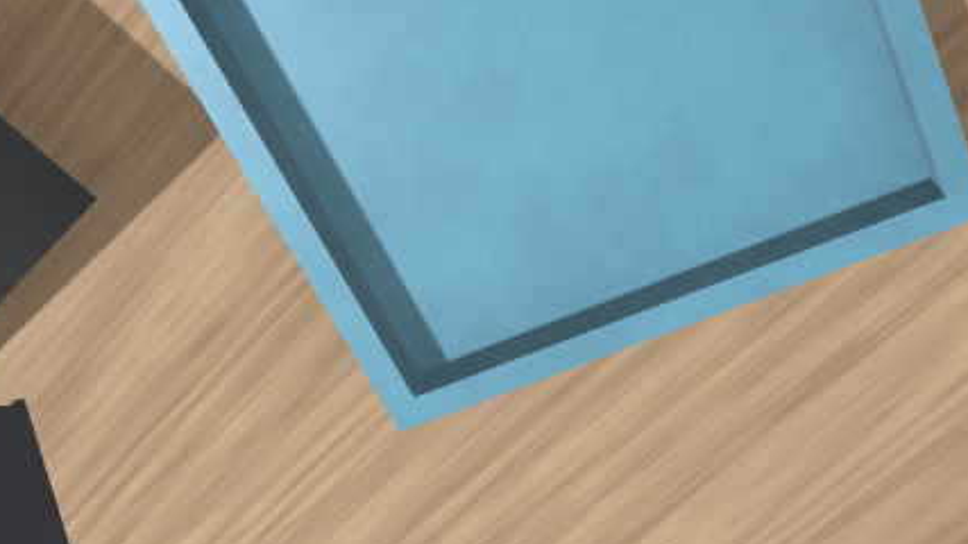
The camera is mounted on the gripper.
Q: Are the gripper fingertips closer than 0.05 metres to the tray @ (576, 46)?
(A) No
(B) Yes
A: A
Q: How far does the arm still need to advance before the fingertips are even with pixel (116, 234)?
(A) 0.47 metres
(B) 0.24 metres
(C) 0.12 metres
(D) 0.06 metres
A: C
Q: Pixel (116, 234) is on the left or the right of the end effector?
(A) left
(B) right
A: A
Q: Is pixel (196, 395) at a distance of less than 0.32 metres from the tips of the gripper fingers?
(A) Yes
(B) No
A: A
